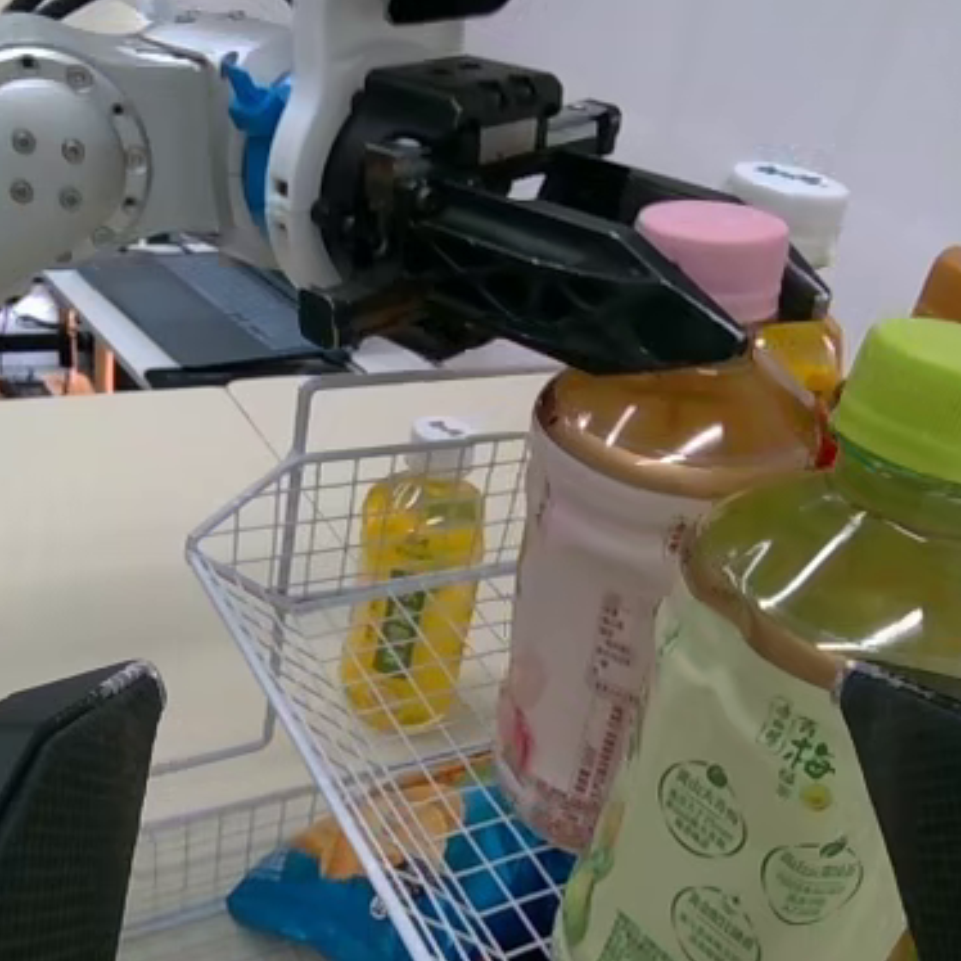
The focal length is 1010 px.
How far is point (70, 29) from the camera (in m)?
0.251
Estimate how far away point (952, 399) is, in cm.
13.6
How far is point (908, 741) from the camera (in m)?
0.091
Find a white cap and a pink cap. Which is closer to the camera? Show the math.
White cap: at (810, 199), depth ≈ 23.5 cm
Pink cap: at (728, 247), depth ≈ 18.6 cm
Compare the depths: 18.6 < 23.5
Closer: pink cap
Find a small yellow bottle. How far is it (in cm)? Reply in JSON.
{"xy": [420, 512], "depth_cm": 43.8}
